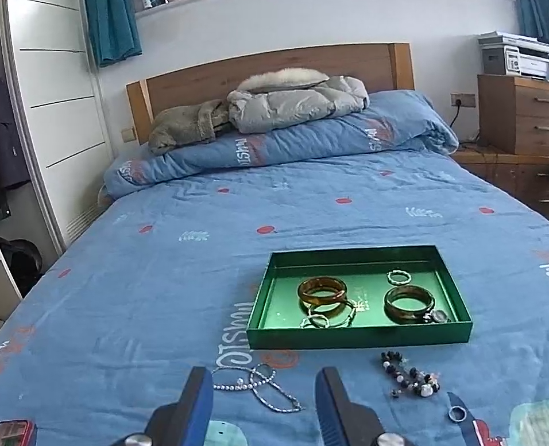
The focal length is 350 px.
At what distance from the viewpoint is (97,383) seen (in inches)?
16.41

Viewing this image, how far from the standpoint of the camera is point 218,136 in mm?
1459

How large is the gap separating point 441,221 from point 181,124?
3.622 ft

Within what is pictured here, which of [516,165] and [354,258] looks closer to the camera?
[354,258]

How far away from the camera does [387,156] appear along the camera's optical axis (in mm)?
1377

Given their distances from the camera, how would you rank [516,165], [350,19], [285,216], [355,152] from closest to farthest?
[285,216]
[355,152]
[516,165]
[350,19]

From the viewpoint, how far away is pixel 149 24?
1.70 meters

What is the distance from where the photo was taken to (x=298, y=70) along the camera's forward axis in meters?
1.54

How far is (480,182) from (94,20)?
6.781 feet

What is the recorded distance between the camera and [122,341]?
50.1 centimetres

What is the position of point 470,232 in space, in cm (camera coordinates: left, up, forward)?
(-42.3, -0.5, 68.4)

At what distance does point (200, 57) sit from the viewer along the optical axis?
177.3 centimetres

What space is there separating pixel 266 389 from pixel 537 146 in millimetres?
1932

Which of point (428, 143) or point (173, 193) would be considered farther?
point (428, 143)

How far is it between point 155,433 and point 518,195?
2049 millimetres

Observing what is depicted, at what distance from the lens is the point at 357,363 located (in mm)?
395

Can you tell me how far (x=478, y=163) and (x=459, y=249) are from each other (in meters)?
1.19

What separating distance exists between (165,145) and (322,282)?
1.10 meters

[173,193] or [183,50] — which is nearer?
[173,193]

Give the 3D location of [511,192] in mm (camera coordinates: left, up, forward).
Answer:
(-1266, 221, 1584)

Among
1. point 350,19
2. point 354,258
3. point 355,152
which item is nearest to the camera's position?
point 354,258

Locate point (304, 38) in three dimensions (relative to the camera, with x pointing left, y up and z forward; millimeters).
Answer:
(-162, 1010, 1729)

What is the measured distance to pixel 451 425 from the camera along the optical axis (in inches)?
11.28
